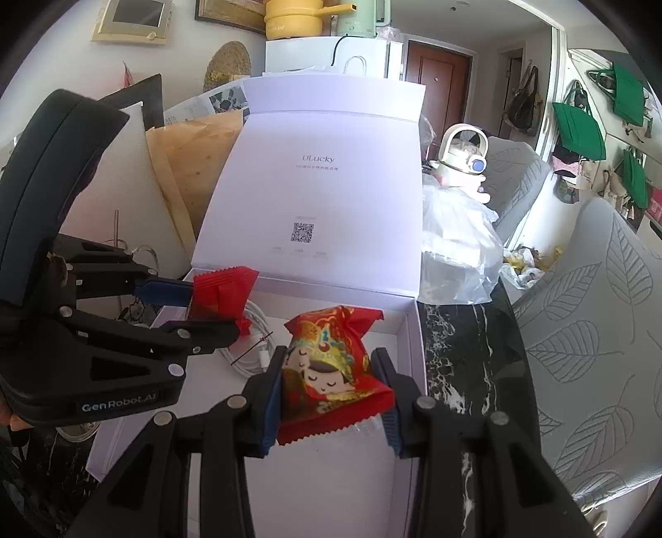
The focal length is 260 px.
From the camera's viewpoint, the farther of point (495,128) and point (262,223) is point (495,128).
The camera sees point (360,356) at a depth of 103 mm.
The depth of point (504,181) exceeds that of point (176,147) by 188 mm.
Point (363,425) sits 184 mm from the camera.
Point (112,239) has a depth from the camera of 180 mm.
